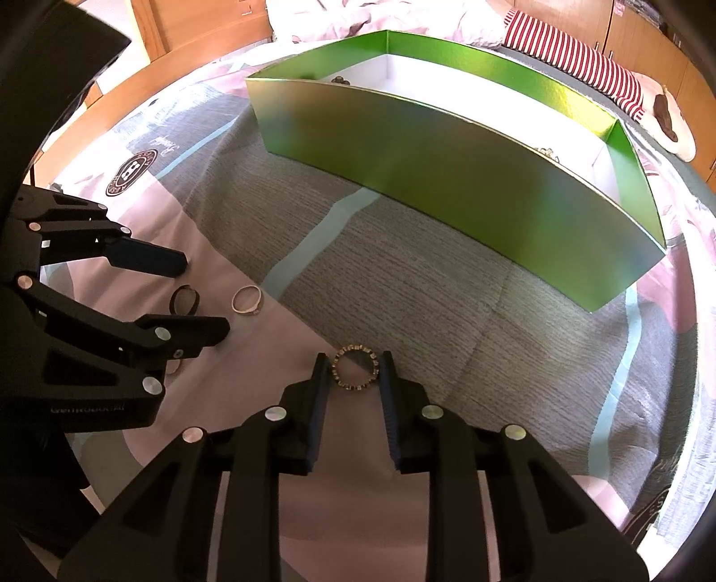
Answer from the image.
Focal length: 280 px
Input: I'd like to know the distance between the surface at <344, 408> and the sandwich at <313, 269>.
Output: I can't answer that: there isn't a sandwich in the photo.
Input: The green box at <448, 175> to the surface at <539, 371>, how far?
Output: 111 mm
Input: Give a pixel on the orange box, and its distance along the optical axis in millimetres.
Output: I can't find the orange box in this picture.
Input: Depth estimate for the bedspread at <448, 287>, please.
Output: 138 mm
